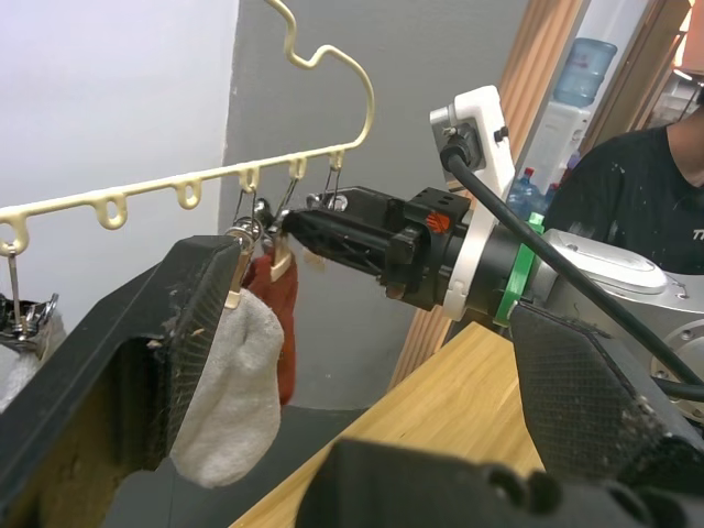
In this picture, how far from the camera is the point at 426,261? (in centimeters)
About 21.7 centimeters from the camera.
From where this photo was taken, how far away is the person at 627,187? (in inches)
The depth is 35.4 inches.
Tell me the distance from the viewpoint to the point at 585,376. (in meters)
It's 0.077 meters away.
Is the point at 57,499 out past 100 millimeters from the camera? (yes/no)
No
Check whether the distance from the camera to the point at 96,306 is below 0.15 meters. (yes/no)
Yes
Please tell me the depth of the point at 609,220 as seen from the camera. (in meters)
Close to 0.905 meters.
